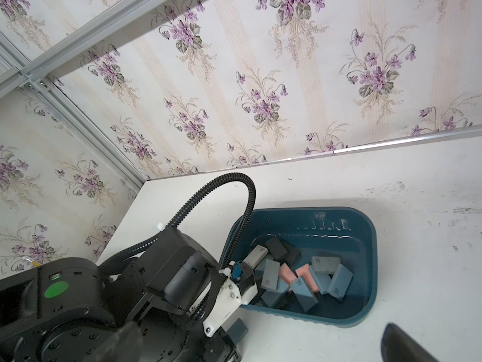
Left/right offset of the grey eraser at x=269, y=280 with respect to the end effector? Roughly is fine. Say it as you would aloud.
Right by two centimetres.
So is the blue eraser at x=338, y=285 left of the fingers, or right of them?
Right.
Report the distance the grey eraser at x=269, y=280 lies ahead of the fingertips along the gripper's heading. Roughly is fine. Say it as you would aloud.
Twenty-three centimetres.
